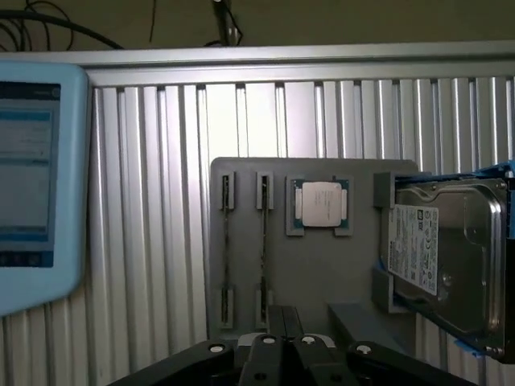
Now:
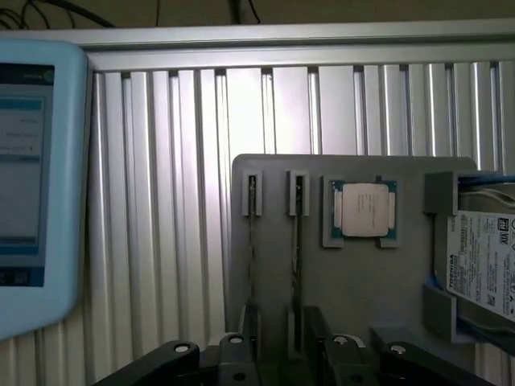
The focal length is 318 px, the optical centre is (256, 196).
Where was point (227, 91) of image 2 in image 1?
[206, 103]
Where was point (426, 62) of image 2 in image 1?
[376, 78]
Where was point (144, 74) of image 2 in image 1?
[136, 89]
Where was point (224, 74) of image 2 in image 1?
[204, 88]
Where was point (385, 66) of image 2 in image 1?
[342, 82]
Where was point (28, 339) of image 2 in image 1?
[39, 312]
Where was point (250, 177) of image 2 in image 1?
[223, 177]
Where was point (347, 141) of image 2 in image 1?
[308, 145]
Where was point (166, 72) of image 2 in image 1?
[154, 88]
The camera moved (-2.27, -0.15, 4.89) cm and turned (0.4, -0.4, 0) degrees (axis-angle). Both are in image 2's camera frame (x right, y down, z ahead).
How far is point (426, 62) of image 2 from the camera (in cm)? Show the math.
Same point in image 1: (376, 78)
Lens distortion: small
Corrected for the turn = (376, 78) rotated by (-0.4, 0.4, 0) degrees = (378, 80)
Disparity in x = 378 − 426 = -48 px
Pixels from centre = 378 − 256 = 122 px
Depth = (focal length × move right − pixels from centre × move ahead) ÷ disparity = (318 × (-2.27) − 122 × 4.89) ÷ (-48) = (-721.86 − 596.58) ÷ (-48) = -1318.44 ÷ (-48) = 27.5 cm
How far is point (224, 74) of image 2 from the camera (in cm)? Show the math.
Same point in image 1: (204, 88)
Lens distortion: small
Corrected for the turn = (204, 88) rotated by (-0.4, 0.4, 0) degrees = (206, 91)
Disparity in x = 206 − 224 = -18 px
Pixels from centre = 206 − 256 = -50 px
Depth = (focal length × move right − pixels from centre × move ahead) ÷ disparity = (318 × (-2.27) − (-50) × 4.89) ÷ (-18) = (-721.86 − (-244.5)) ÷ (-18) = -477.36 ÷ (-18) = 26.5 cm
